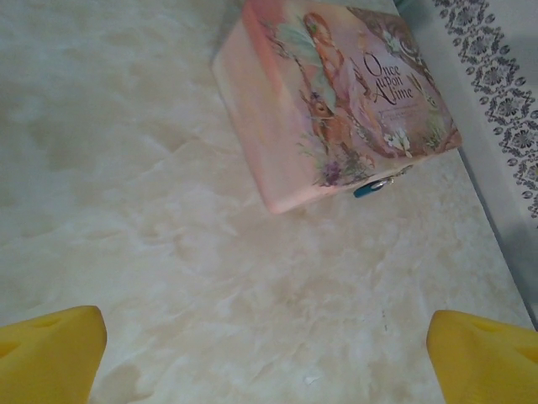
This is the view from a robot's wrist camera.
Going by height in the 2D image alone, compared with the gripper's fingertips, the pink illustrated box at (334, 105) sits higher.
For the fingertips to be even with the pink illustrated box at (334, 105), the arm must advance 22.3 cm.
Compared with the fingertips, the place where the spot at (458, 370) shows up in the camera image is lower.
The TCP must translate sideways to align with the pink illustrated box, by 5.9 cm right.
